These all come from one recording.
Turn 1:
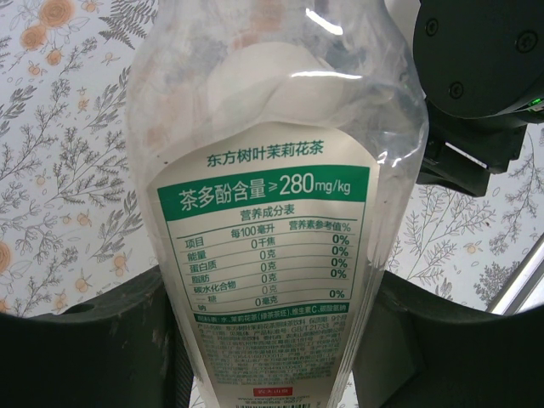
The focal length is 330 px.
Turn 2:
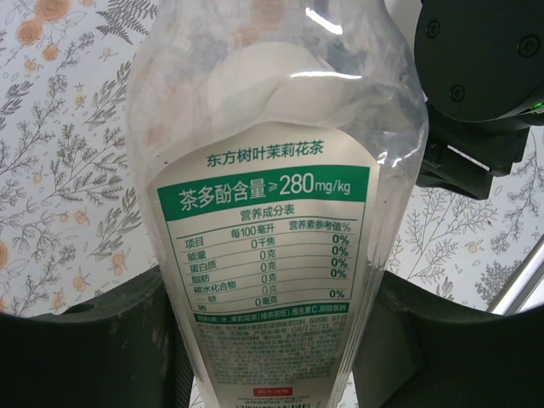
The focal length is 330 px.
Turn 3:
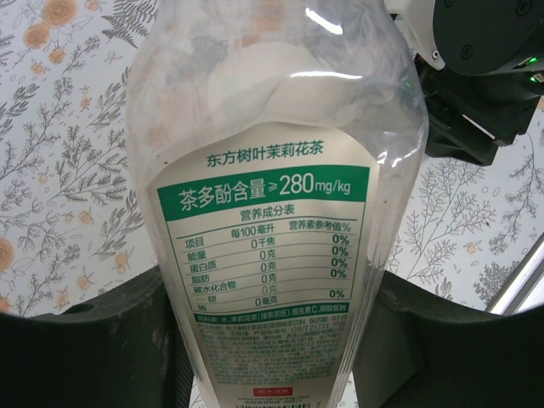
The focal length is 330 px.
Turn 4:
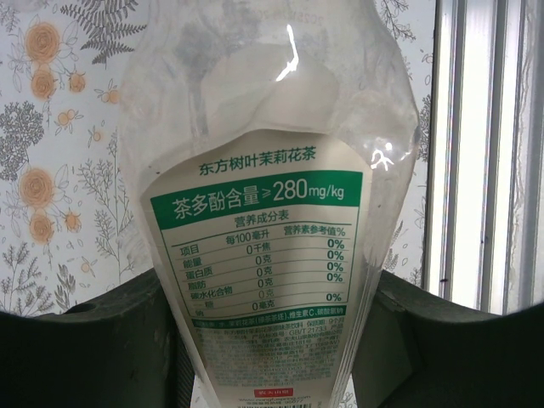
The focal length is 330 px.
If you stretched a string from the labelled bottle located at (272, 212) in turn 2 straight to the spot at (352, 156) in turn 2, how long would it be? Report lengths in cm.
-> 2.3 cm
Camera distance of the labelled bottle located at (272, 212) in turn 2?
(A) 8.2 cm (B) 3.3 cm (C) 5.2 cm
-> A
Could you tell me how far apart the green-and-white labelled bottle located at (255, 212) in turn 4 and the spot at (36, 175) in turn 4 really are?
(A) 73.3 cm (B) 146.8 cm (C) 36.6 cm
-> C
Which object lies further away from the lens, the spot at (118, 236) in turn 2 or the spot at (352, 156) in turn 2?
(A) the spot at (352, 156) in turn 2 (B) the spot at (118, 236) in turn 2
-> B
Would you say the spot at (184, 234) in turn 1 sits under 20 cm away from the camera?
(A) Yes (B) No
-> A
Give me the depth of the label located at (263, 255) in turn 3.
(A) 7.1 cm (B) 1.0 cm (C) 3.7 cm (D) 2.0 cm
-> A
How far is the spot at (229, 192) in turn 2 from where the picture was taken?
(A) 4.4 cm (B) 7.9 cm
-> B
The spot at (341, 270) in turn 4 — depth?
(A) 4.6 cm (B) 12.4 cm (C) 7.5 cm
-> C
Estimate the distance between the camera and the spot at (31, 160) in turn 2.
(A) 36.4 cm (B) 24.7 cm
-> A
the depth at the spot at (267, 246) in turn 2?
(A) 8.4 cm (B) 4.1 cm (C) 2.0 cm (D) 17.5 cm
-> A
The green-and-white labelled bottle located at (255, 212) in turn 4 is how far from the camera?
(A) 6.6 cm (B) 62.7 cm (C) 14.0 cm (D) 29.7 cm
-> A
